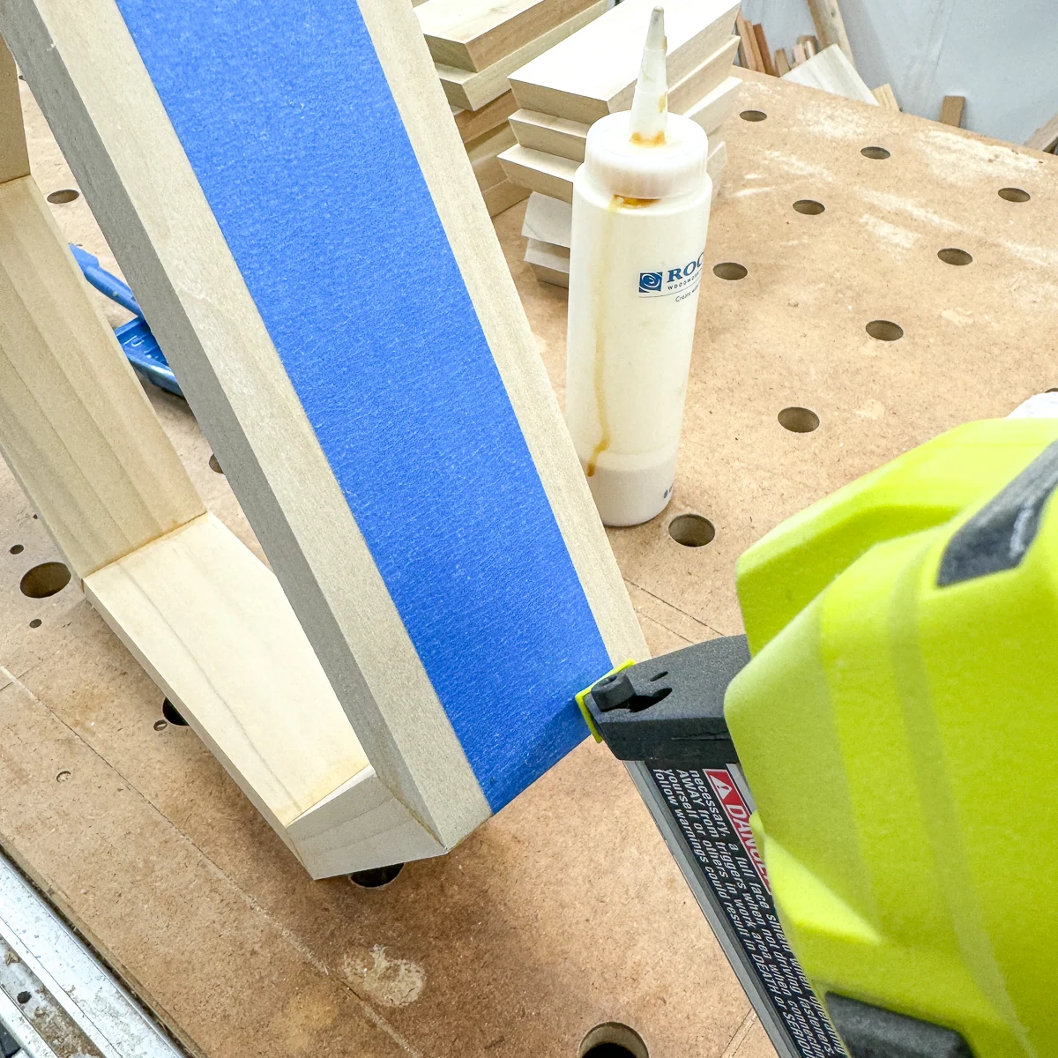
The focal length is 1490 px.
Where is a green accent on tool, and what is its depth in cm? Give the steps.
Location: (588, 689)
Edge pixels: (585, 723), (629, 658)
Size in pixels = √((629 − 585)² + (723 − 658)²) = 78 px
True size ≈ 2.4 cm
Depth = focal length × true size / size in pixels = 1490 × 2.4 / 78 = 45.8 cm
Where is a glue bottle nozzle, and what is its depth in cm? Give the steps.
Location: (651, 85)
Edge pixels: (646, 142), (658, 7)
Size in pixels = √((658 − 646)² + (142 − 7)²) = 136 px
True size ≈ 4.7 cm
Depth = focal length × true size / size in pixels = 1490 × 4.7 / 136 = 51.5 cm
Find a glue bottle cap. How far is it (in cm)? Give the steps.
Location: (647, 137)
Edge pixels: (644, 197), (658, 7)
Size in pixels = √((658 − 644)² + (197 − 7)²) = 191 px
True size ≈ 6.7 cm
Depth = focal length × true size / size in pixels = 1490 × 6.7 / 191 = 52.3 cm
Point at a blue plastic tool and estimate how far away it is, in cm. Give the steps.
Location: (133, 328)
Edge pixels: (70, 242), (178, 396)
Size in pixels = √((178 − 70)² + (396 − 242)²) = 188 px
True size ≈ 8.7 cm
Depth = focal length × true size / size in pixels = 1490 × 8.7 / 188 = 69.0 cm
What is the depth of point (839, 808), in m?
0.321
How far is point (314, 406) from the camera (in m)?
0.417
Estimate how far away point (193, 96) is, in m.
0.399
